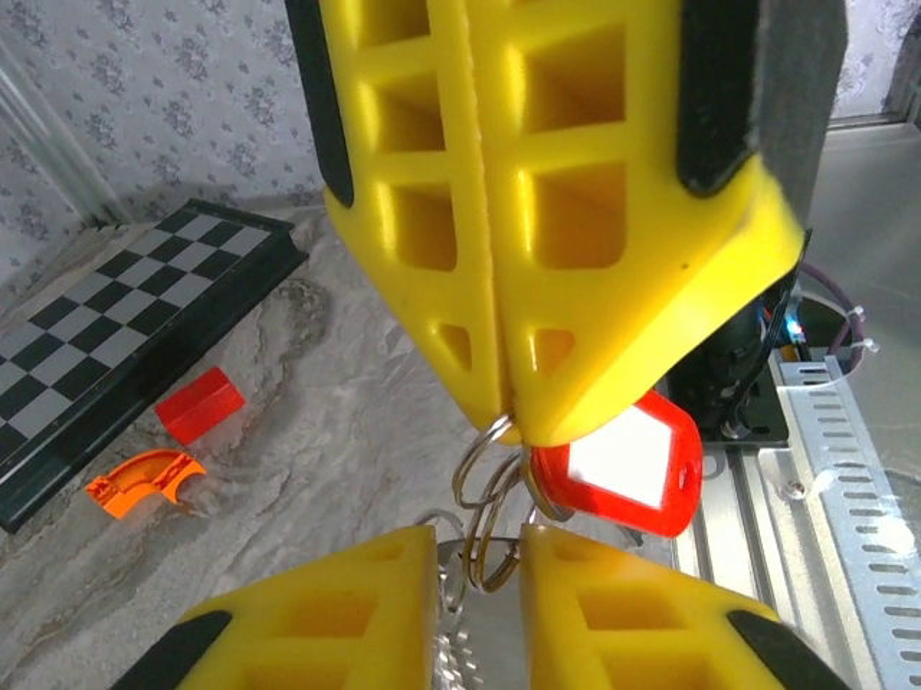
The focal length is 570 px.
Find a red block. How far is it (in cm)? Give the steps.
Pixel: (199, 406)
Edges: (186, 385), (213, 426)
Apparent size = √((213 − 186)² + (426 − 385)²) = 49 px
True size ≈ 4.0 cm
Depth = focal length × true size ÷ apparent size = 570 × 4.0 ÷ 49 = 46.5 cm
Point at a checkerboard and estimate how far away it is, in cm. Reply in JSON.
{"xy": [88, 341], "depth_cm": 51.5}
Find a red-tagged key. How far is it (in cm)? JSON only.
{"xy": [635, 473], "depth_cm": 8.7}
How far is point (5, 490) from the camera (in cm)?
42.0
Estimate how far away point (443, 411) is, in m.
0.44
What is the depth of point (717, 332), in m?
0.40
